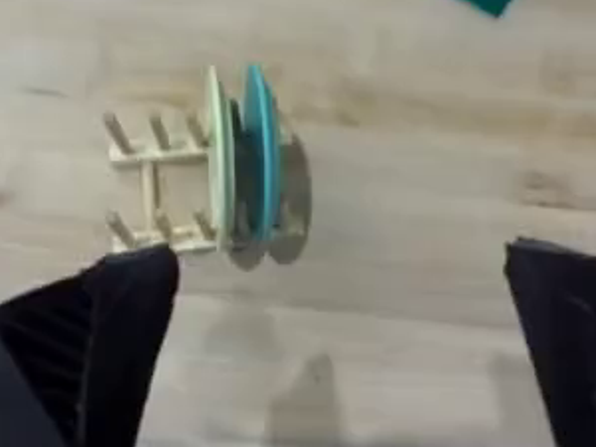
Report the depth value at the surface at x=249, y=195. 43.8 centimetres
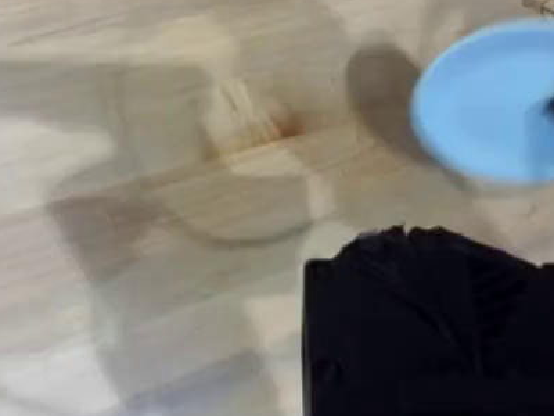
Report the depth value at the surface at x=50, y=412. 32.1 centimetres
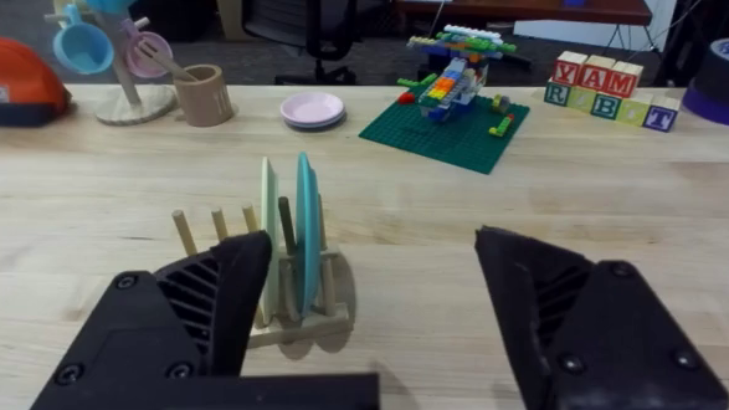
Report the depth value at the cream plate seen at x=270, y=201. 27.8 centimetres
